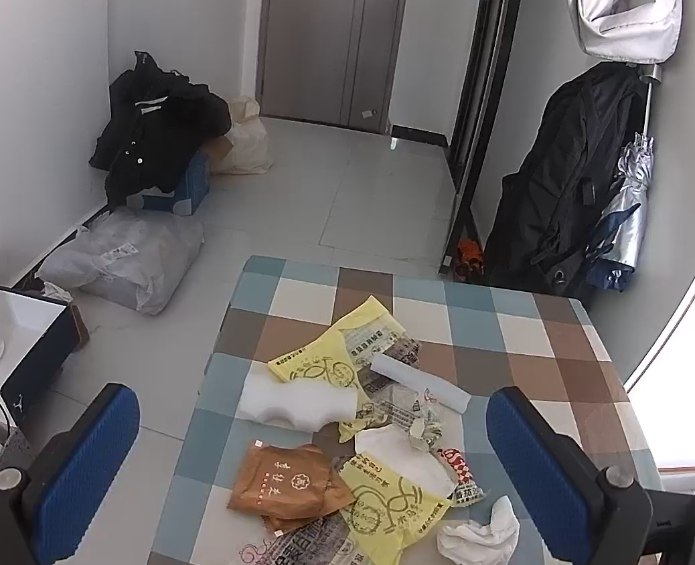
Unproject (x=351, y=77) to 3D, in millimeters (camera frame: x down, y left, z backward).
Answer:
(-1248, -43, -2313)

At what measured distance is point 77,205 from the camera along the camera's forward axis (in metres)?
1.045

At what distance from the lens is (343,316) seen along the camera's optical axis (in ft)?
1.401

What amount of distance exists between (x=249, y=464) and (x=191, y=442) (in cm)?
4.8

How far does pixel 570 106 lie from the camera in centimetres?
50.5

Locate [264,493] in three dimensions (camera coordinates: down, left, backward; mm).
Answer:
(147, 54, -256)

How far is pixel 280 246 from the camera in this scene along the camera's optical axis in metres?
1.293

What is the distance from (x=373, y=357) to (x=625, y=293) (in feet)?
1.409

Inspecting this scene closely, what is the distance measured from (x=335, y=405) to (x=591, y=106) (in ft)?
1.717

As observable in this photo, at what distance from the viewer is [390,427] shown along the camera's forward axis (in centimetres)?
31.9

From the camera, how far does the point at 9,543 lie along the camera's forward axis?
39 mm

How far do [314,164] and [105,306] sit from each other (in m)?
1.230

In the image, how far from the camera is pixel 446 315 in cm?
45.5

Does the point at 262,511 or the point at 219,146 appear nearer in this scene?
the point at 262,511

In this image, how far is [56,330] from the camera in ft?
2.023

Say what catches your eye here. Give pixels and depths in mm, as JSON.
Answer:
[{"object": "table", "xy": [566, 347], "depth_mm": 436}, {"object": "yellow bags", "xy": [389, 515], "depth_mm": 246}]

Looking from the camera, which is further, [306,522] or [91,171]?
[91,171]

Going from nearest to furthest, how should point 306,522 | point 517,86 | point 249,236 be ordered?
point 306,522 < point 517,86 < point 249,236
